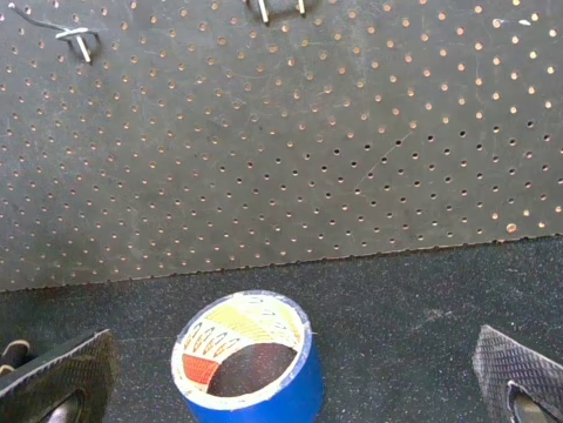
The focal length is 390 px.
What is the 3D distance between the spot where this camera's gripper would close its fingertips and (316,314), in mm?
219

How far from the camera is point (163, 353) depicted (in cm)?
31.0

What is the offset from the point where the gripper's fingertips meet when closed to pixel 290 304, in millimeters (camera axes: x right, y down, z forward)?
(2, 31, 157)

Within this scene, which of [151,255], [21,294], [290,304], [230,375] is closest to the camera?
[290,304]

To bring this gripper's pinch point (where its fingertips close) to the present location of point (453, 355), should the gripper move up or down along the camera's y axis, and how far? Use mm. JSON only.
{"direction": "down", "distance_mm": 65}

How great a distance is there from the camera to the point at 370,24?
0.923 feet

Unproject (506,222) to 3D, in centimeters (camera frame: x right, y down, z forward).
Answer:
(19.4, 1.0, 32.3)

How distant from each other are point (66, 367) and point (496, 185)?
0.327 meters

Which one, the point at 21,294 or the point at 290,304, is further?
the point at 21,294

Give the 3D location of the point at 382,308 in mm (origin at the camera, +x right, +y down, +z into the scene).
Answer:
(80, 76, 299)

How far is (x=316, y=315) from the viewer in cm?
30.9

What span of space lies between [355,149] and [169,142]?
0.535 feet

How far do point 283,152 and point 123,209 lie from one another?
0.169m

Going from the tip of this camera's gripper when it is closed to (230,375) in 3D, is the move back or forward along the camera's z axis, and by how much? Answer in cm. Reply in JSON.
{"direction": "forward", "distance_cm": 17.8}

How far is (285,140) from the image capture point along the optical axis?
32.6cm

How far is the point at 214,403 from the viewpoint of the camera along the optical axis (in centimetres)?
20.7

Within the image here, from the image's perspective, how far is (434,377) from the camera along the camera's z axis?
0.786 feet

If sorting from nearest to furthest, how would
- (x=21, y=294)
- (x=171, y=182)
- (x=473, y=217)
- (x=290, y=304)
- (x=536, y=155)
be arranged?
(x=290, y=304), (x=536, y=155), (x=473, y=217), (x=171, y=182), (x=21, y=294)

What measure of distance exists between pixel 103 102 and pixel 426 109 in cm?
27.1

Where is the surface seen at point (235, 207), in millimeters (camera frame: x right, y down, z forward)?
(-42, -4, 359)

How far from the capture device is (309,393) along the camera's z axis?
225mm

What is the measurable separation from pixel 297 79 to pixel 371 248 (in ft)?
0.535

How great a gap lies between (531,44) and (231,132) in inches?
9.34

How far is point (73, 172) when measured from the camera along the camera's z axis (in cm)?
37.1

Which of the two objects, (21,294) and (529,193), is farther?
(21,294)

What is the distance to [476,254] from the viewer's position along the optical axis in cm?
32.7

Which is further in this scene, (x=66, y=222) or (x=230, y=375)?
(x=66, y=222)
